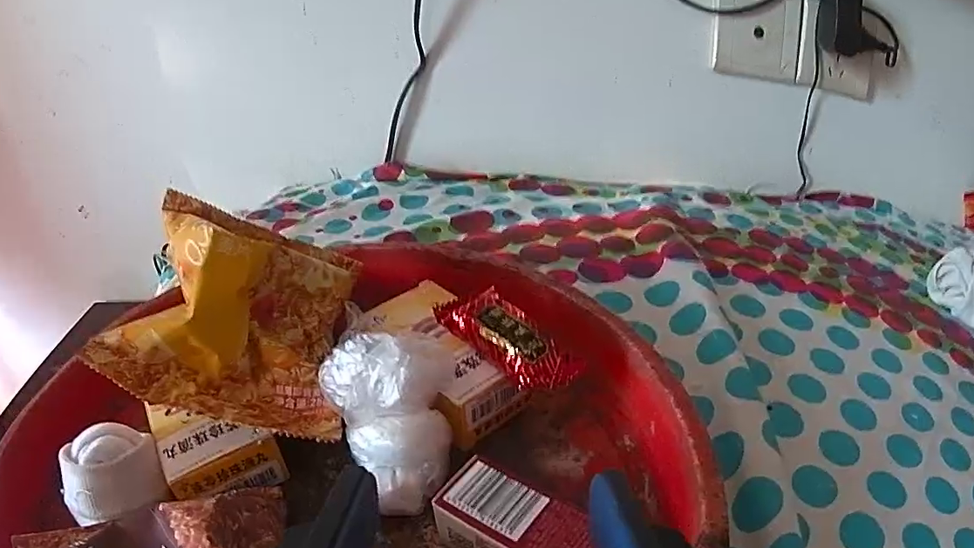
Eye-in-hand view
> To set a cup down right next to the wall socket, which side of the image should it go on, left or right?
right
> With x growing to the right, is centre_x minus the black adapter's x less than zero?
yes
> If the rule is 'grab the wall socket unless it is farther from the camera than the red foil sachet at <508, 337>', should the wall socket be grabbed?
no
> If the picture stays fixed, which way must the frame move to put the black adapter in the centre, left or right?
right
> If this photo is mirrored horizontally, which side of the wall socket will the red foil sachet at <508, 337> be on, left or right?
right
